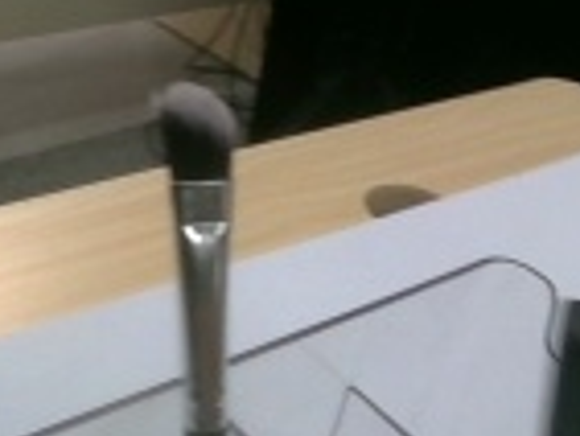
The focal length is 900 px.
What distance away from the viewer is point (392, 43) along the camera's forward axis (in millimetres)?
1536

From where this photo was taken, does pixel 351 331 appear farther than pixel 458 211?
No

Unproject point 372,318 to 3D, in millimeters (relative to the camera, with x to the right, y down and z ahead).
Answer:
(16, 20, 178)

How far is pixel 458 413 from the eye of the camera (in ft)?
0.701

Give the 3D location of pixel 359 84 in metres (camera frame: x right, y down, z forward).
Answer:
(0.113, -0.225, 1.591)

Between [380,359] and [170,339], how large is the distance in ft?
0.440

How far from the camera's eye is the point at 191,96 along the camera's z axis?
135mm

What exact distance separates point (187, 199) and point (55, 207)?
0.279 metres

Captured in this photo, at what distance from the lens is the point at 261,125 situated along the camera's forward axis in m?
1.522

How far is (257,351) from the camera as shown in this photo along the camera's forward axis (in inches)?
6.30

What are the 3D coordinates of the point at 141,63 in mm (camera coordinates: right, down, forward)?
(-328, -336, 1969)

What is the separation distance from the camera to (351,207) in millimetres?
453

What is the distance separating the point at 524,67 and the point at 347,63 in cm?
29.9

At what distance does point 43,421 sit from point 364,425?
0.395 feet

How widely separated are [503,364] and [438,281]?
30 millimetres

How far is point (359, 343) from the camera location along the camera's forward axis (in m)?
0.180

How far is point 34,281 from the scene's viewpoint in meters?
0.353

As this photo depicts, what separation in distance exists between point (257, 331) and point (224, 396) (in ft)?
0.585

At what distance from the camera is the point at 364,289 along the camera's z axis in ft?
1.173
